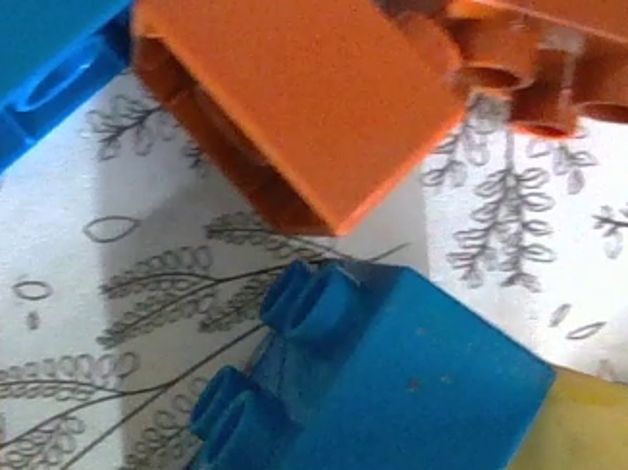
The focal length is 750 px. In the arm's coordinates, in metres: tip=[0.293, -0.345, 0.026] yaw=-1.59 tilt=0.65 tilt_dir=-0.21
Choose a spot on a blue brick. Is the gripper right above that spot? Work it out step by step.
Blue brick: at (368, 426)
Where the gripper would land: (234, 402)
Offset right in the image: about 0.010 m
Offset up in the image: about 0.001 m
Image right, in the arm's axes = (cos(yaw), sin(yaw)) = (cos(-1.59), sin(-1.59)) = (-0.019, -1.000)
Image up, in the arm's axes = (-sin(yaw), cos(yaw)) = (1.000, -0.019)
Move = offset right * image right + offset up * image up = 0.010 * (-0.019, -1.000) + 0.001 * (1.000, -0.019) = (0.001, -0.010) m
Goal = tip + move = (0.293, -0.345) + (0.001, -0.010) = (0.294, -0.355) m
Length of the move = sqrt(0.001^2 + (-0.010)^2) = 0.010 m
Lined up (within 0.02 m)? 0.010 < 0.02, so yes
